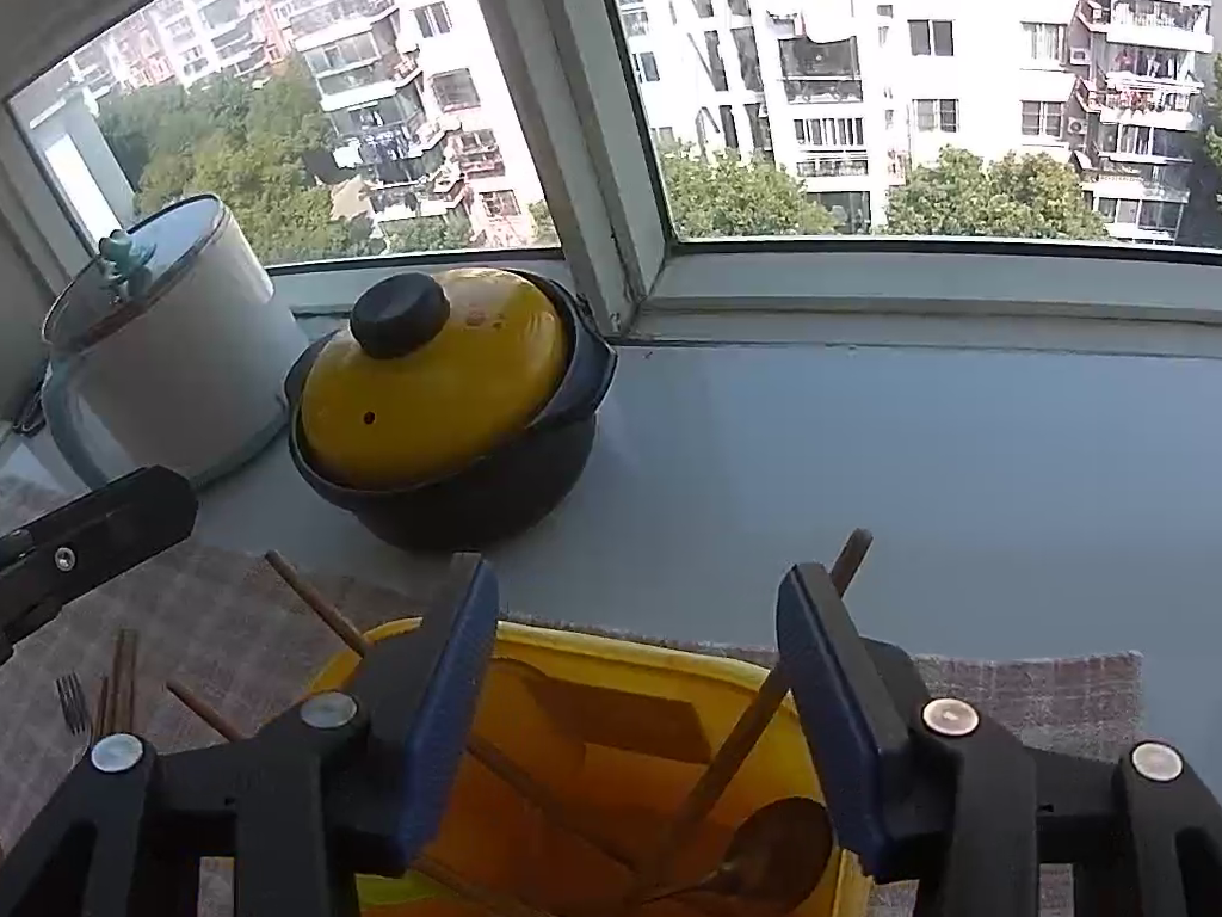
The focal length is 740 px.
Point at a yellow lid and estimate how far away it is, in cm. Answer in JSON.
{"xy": [445, 362], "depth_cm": 33.3}
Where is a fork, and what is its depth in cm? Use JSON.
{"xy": [74, 707], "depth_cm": 33.7}
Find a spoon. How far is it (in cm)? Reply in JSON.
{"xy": [777, 853], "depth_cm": 15.5}
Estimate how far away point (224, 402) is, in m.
0.440
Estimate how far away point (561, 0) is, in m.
0.343
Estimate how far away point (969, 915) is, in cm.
4.7
